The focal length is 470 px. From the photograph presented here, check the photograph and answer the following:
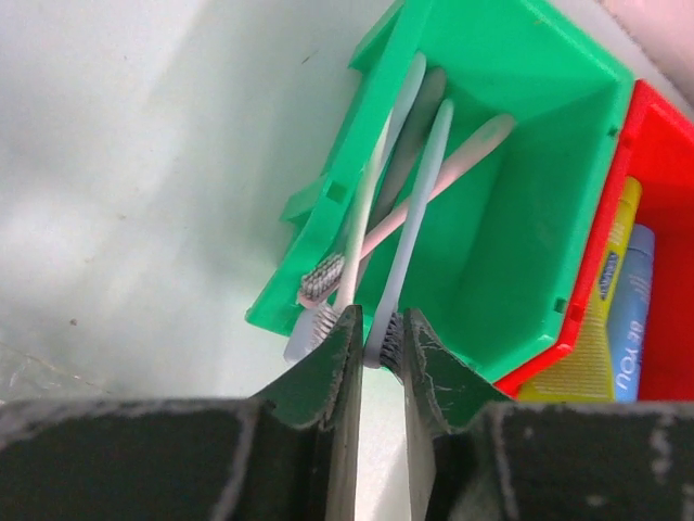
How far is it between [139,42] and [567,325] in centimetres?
23.2

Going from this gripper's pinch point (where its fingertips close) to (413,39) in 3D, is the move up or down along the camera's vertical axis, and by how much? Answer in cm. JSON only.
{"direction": "up", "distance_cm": 10.4}

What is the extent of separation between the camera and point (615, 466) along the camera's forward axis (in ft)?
0.10

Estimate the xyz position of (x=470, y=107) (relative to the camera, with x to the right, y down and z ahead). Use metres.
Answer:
(0.074, -0.091, 0.273)

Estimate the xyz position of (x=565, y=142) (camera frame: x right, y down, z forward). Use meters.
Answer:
(0.114, -0.061, 0.233)

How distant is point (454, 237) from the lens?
0.885 ft

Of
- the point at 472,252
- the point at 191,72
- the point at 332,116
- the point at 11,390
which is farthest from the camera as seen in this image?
the point at 472,252

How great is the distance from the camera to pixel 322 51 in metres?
0.25

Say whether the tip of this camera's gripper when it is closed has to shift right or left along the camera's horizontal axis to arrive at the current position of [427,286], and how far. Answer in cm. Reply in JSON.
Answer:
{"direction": "right", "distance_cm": 3.4}

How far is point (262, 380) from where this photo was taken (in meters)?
0.24

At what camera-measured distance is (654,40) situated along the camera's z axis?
13.10 inches

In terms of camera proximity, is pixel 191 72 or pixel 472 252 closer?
pixel 191 72

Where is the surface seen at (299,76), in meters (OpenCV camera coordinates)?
(-0.024, -0.095, 0.244)

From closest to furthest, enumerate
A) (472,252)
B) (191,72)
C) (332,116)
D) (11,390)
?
(11,390), (191,72), (332,116), (472,252)

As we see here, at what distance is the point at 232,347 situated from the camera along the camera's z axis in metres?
0.23

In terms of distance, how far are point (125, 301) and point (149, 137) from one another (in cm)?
7.5

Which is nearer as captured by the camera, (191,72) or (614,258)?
(191,72)

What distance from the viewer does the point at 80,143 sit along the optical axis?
0.695ft

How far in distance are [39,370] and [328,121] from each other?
17.2 centimetres

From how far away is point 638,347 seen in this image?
0.837 ft

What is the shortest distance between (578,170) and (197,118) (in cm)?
18.4

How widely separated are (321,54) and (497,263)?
0.473 feet

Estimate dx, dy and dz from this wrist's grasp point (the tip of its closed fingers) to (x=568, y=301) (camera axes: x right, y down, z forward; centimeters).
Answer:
(8.7, -0.1, 5.3)

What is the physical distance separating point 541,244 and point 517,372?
6.3 centimetres

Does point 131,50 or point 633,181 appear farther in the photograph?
point 633,181

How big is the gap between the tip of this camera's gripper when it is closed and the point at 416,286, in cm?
11.6

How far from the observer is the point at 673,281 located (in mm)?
270
